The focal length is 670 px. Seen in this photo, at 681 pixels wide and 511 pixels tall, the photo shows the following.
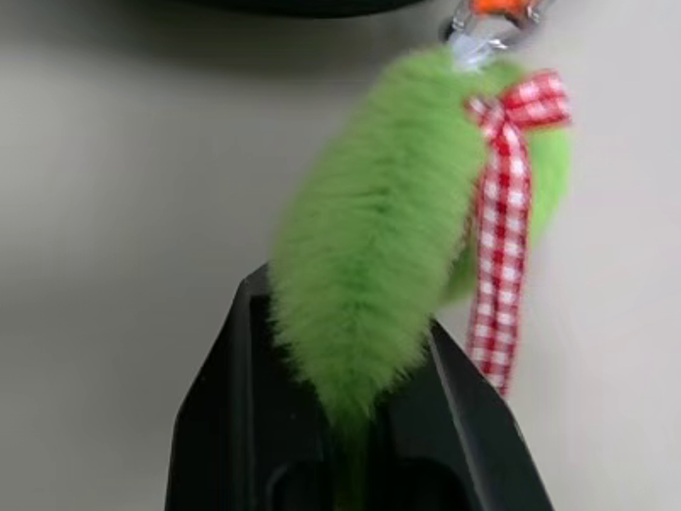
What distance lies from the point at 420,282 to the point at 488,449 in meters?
0.02

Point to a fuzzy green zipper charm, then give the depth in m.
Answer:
(389,219), 0.069 m

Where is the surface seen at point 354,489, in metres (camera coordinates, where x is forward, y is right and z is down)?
(0.069, 0.001, 0.023)

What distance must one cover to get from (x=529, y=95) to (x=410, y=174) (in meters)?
0.03

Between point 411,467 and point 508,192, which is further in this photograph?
point 508,192

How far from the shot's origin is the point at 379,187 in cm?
7.0

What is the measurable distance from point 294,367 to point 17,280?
0.207ft

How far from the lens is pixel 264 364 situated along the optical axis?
0.07 m

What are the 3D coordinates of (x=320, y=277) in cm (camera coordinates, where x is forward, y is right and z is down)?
(6.8, -0.2, 0.2)

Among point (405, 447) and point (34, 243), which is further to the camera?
point (34, 243)

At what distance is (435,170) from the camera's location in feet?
0.24

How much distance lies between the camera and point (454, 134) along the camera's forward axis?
77 mm

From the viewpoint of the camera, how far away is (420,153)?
73 mm

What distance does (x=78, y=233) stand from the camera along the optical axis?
0.363 feet

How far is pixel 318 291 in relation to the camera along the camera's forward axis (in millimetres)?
67

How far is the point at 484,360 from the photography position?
0.10 m

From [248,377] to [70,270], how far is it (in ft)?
0.19
